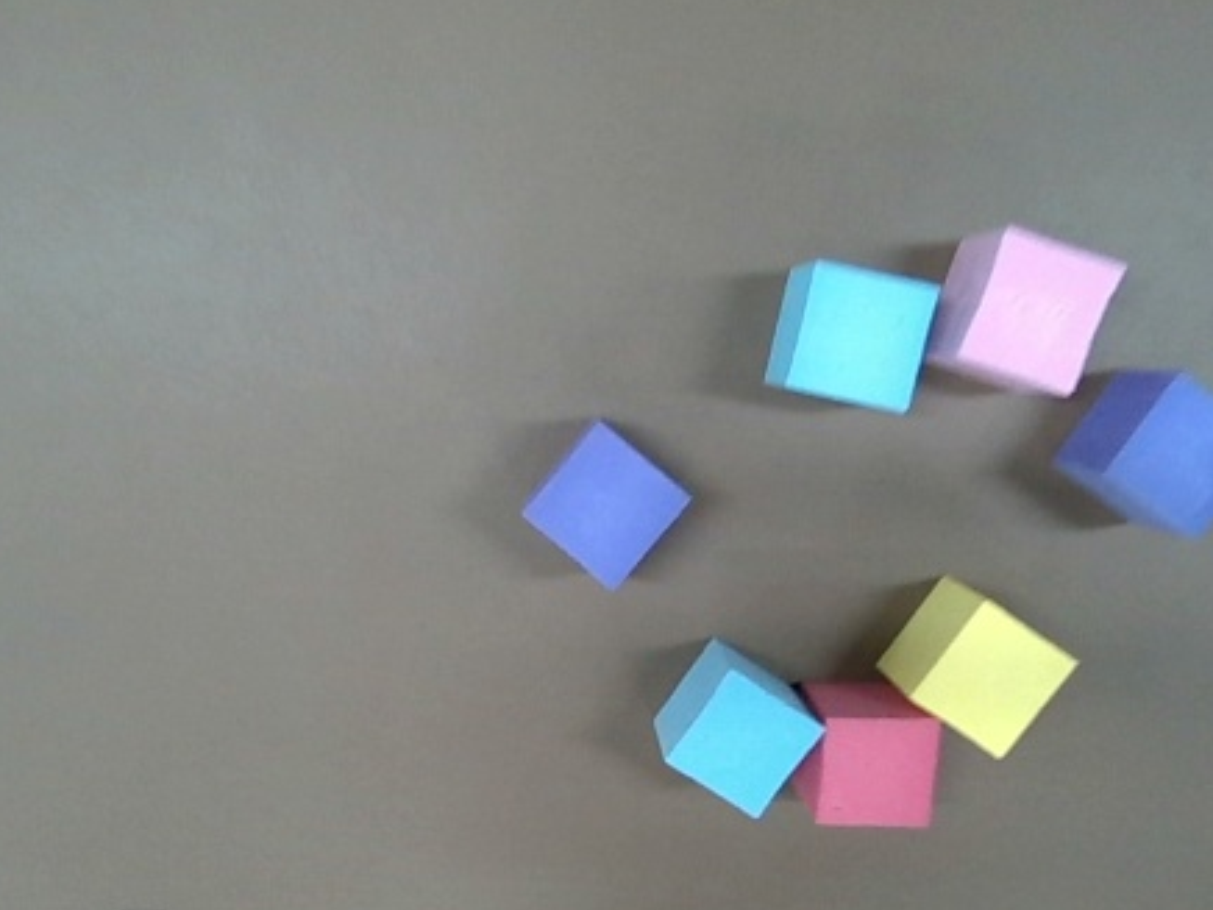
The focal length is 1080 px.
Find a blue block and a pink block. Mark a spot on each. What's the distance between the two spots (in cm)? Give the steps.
Blue block: pixel (1164, 452), depth: about 52.3 cm
Pink block: pixel (1027, 296), depth: about 51.0 cm
Gap in the image plane: about 10.3 cm
Depth gap = 52.3 - 51.0 = 1.3 cm
Distance = sqrt(gap in the image plane^2 + depth gap^2) = sqrt(10.3^2 + 1.3^2) = 10.4 cm
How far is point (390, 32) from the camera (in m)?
0.542
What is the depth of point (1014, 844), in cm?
62.8
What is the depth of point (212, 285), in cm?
56.7
